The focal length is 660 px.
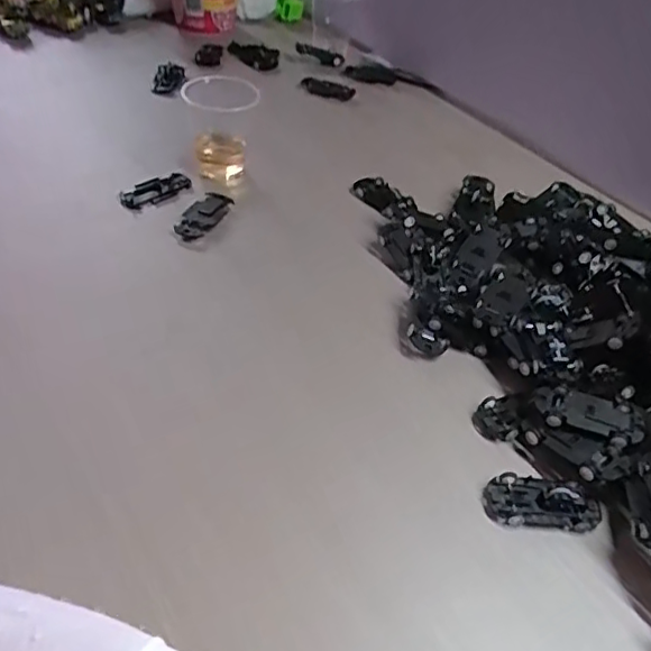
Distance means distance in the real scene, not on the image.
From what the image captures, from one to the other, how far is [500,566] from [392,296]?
0.214 meters

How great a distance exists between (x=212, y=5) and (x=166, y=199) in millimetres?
310

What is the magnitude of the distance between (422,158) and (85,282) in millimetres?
354

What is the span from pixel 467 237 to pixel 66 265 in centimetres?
32.6

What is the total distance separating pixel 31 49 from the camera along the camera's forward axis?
0.709 m

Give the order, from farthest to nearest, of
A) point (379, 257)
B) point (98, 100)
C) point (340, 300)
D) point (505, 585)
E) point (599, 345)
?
1. point (98, 100)
2. point (379, 257)
3. point (340, 300)
4. point (599, 345)
5. point (505, 585)

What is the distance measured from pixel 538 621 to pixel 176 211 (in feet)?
1.299

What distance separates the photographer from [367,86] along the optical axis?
79.0 cm

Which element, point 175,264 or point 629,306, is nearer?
point 629,306

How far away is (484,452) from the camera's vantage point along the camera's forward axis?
41.1 centimetres

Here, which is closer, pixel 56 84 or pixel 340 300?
pixel 340 300

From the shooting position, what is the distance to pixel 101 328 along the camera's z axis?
489 millimetres

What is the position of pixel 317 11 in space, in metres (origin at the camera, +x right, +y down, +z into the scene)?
(-0.011, -0.397, 0.837)

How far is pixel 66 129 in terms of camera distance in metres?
0.849

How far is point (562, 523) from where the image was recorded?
14.79 inches

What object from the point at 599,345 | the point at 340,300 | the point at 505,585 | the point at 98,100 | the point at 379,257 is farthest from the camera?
the point at 98,100

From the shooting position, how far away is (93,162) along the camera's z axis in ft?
2.940

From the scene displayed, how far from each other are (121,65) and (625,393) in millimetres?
653

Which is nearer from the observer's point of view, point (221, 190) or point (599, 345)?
point (599, 345)

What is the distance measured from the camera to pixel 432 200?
2.089 feet

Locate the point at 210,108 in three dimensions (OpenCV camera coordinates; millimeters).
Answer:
(-101, -190, 578)

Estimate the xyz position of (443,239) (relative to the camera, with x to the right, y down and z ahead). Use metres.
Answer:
(0.099, -0.072, 0.553)

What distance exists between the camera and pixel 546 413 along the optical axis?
410 millimetres
